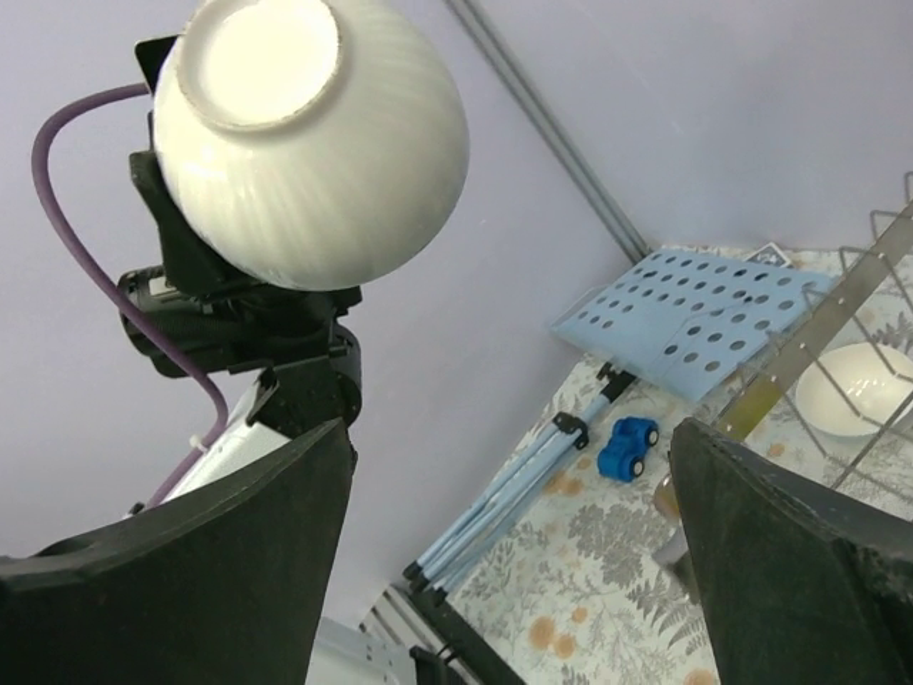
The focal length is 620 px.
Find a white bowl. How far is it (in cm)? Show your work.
Location: (875, 388)
Endpoints: (816, 427), (890, 348)
Size in pixels = sqrt((890 - 816)^2 + (427 - 348)^2) = 108 px
Physical size ≈ 12.4 cm
Distance from the camera = focal length * physical size / size in pixels = 620 * 12.4 / 108 = 71.2 cm
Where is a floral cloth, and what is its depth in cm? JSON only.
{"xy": [577, 607], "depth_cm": 75.1}
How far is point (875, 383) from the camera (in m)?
0.688
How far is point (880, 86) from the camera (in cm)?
62.9
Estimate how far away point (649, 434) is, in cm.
83.5
